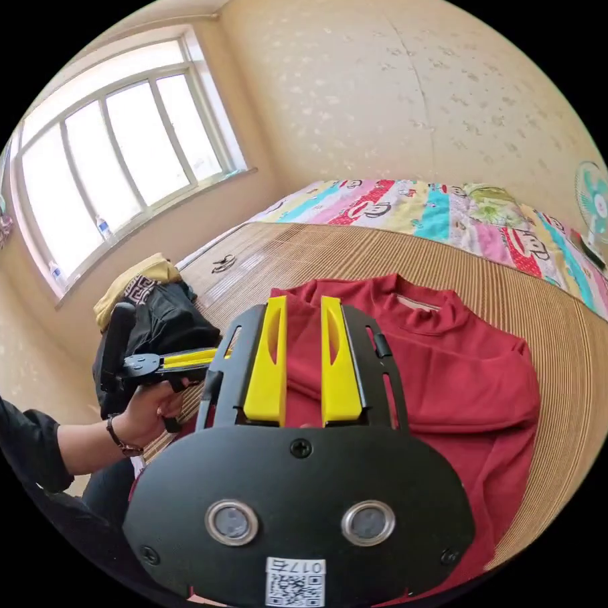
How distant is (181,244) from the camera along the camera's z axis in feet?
4.063

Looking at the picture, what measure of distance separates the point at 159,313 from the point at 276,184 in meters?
1.748

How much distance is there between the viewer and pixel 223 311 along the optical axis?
509 millimetres

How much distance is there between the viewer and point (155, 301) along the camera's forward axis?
1.160ft

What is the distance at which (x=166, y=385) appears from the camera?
193 millimetres

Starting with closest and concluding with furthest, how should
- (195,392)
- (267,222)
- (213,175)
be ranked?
(195,392)
(267,222)
(213,175)

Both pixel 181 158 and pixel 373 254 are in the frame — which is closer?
pixel 373 254

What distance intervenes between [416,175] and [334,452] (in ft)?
4.698

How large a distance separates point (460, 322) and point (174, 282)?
686 millimetres

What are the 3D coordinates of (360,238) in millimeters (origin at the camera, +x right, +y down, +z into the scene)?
(188, -218, 588)

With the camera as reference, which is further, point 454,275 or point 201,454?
point 454,275

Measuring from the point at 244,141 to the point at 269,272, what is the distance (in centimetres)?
153.7

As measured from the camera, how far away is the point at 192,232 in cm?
126.7

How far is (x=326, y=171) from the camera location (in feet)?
4.296

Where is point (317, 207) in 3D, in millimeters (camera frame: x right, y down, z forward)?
(74, -509, 926)

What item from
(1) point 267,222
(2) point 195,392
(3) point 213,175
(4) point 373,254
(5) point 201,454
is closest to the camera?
(5) point 201,454

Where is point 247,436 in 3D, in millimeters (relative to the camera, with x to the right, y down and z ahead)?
(-17, 39, 46)

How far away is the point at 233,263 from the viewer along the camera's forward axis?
705mm

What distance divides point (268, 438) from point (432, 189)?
125.7 cm

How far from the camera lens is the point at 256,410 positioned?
0.197 feet

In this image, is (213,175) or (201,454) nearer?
(201,454)

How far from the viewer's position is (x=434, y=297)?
332 mm

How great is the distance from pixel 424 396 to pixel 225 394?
274 millimetres
